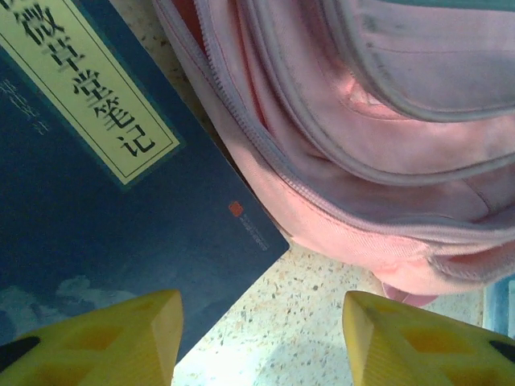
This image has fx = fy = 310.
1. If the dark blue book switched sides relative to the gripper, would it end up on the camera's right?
yes
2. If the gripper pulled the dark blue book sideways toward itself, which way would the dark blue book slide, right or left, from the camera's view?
right
